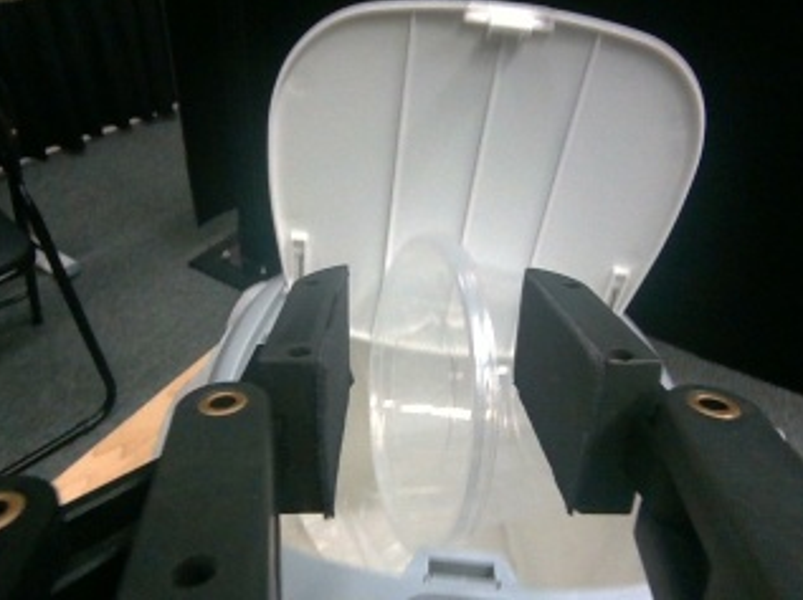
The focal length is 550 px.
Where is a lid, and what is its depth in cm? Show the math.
Pixel: (487, 125)
Edges: (269, 178), (700, 139)
Apparent span = √((700 - 269)² + (178 - 139)²) = 433 px
True span ≈ 16.8 cm
Distance from the camera = focal length · true span / apparent span = 550 · 16.8 / 433 = 21.3 cm
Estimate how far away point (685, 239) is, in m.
1.12
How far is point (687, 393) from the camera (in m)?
0.07
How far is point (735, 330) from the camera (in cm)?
117.5
